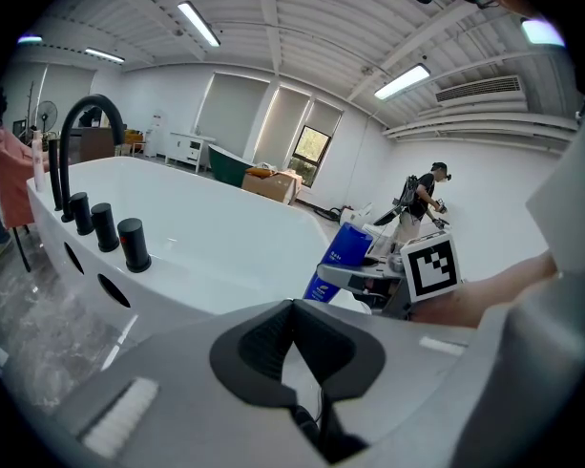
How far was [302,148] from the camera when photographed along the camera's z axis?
335.0 cm

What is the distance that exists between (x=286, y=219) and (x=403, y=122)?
3956 millimetres

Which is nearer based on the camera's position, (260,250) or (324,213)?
(260,250)

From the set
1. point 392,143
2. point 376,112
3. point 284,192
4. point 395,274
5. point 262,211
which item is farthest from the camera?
point 392,143

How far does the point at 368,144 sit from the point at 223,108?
3772 mm

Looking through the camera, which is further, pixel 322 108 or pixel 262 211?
pixel 322 108

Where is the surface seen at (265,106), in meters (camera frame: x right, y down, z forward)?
(-0.634, -2.996, 2.676)

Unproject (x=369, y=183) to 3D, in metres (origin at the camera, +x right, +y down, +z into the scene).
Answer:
(2.091, -1.354, 3.487)

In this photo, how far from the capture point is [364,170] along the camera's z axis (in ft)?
11.004

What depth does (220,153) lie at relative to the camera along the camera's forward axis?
2.475 metres

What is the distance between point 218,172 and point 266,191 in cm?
149.5

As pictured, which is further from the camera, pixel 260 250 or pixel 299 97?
pixel 299 97

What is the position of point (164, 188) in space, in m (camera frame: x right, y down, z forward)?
(-0.810, -0.283, 0.710)

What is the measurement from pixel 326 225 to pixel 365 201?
1737 millimetres

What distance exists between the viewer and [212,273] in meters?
0.843

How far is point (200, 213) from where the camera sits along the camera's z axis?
2.601 ft

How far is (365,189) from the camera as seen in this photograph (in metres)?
3.561

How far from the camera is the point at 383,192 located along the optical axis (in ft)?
10.464

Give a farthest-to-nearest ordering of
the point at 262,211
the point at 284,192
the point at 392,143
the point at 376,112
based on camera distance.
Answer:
the point at 392,143
the point at 376,112
the point at 284,192
the point at 262,211

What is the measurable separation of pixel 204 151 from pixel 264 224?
130.44 inches

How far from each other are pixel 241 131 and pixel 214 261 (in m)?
3.486

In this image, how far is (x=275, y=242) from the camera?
90.0 cm

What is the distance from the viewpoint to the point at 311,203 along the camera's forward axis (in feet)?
12.456
